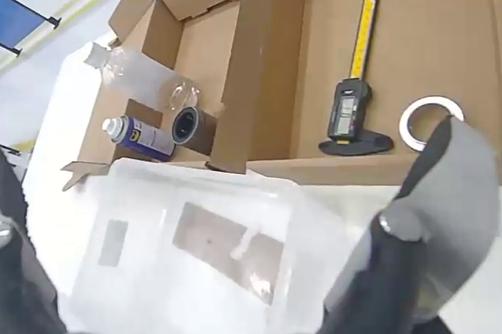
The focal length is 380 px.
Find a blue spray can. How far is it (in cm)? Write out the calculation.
Pixel: (156, 143)
Opposite edges: (104, 122), (173, 150)
Size in the image = √((173 - 104)² + (150 - 122)²) = 74 px
True size ≈ 10.9 cm
Distance from the camera = focal length · true size / size in the image = 380 · 10.9 / 74 = 56.0 cm
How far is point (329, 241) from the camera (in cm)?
33.9
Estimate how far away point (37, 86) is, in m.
4.191
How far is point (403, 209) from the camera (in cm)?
8.1
